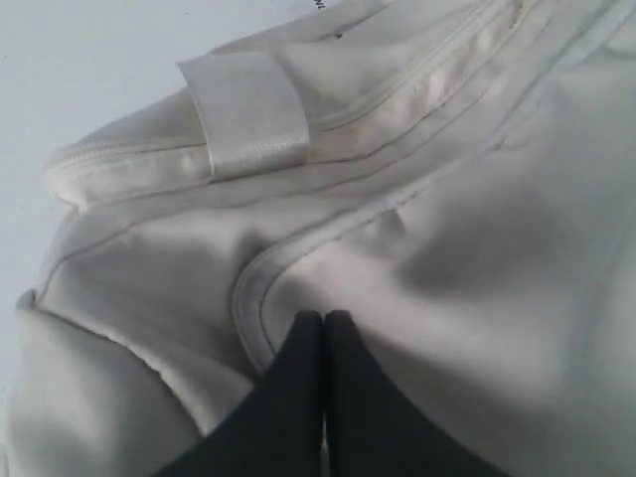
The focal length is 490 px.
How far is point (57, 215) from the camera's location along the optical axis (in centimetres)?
31.2

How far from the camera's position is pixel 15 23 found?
35.1 centimetres

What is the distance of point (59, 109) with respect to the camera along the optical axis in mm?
332

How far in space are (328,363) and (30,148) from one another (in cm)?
30.9

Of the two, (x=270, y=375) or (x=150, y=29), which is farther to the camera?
(x=150, y=29)

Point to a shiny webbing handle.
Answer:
[249,113]

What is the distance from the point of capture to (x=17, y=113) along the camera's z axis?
331mm

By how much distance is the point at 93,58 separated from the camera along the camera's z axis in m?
0.346

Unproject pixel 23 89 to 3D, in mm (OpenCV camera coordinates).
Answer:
(-199, -86, 336)

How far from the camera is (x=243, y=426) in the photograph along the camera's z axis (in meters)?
0.071

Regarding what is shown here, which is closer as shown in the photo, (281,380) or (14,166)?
(281,380)

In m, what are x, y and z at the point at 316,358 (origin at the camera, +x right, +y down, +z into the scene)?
(0.000, 0.027, 0.092)

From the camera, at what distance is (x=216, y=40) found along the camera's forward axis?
35.9 cm

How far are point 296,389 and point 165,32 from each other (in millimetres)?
335

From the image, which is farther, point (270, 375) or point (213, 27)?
point (213, 27)

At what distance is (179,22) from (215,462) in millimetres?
354

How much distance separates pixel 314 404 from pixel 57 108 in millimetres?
322

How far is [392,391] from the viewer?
0.268 ft
